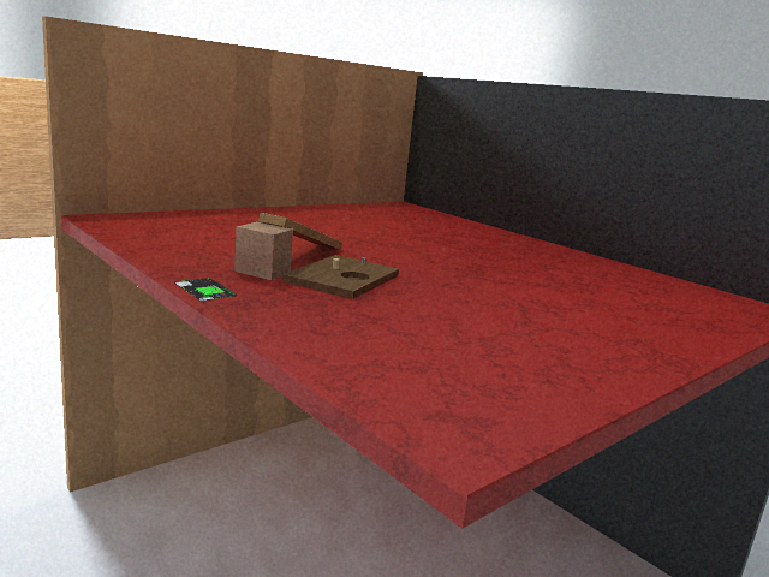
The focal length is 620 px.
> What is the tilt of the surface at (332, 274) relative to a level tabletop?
Approx. 1 degree.
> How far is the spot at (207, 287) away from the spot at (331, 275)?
Approx. 0.18 m.
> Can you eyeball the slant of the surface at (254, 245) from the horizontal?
Approx. 90 degrees.
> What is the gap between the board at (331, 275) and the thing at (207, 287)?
Approx. 0.09 m.
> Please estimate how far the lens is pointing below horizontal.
Approx. 17 degrees.
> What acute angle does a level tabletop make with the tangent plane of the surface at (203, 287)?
Approx. 0 degrees.
